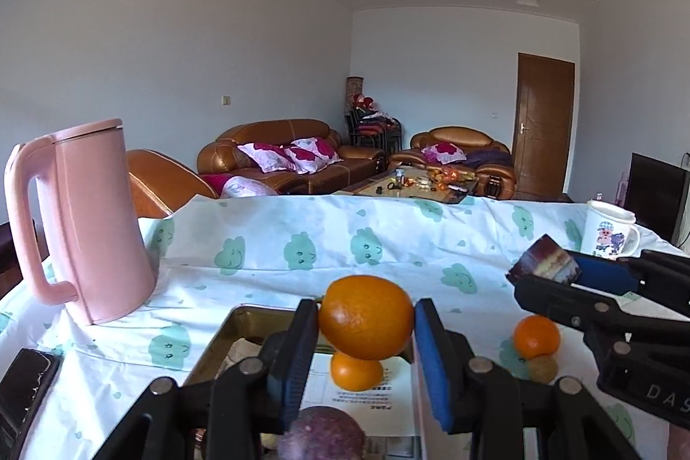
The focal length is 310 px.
- Depth from the camera, the white mug as reference: is the larger orange @ (364, 313) closer or farther?
A. farther
B. closer
- B
- Seen from the wrist camera, is moving the larger orange @ (364, 313) toward the pink kettle a move to the right or to the left?
A. right
B. left
- B
- Do you think the larger orange @ (364, 313) is too wide for the gripper fingers if they open to 3 inches?
A. No
B. Yes
- A
